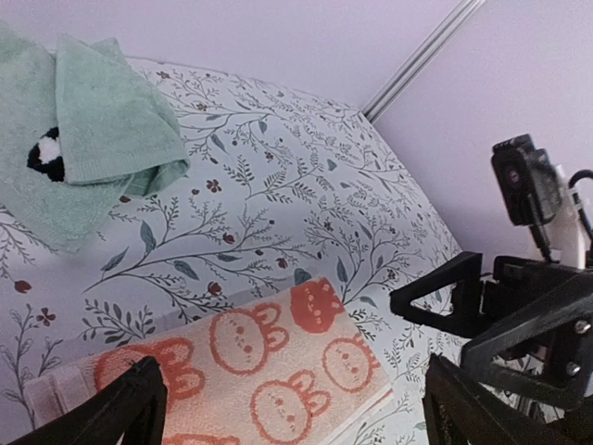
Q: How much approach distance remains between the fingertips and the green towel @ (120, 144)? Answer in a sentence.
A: The remaining forward travel before the fingers are even with the green towel @ (120, 144) is 16.0 centimeters.
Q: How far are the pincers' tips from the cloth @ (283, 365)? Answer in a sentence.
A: The straight-line distance between the gripper tips and the cloth @ (283, 365) is 13.2 centimeters.
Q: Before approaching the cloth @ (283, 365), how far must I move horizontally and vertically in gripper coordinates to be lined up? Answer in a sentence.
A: To center the cloth @ (283, 365) on the tool axis, the gripper moves 0.8 centimeters left and 10.2 centimeters down.
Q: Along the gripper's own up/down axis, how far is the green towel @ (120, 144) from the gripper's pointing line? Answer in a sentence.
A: In the gripper's frame, the green towel @ (120, 144) sits relative to its pointing line, up or down, at 4.5 centimeters up.
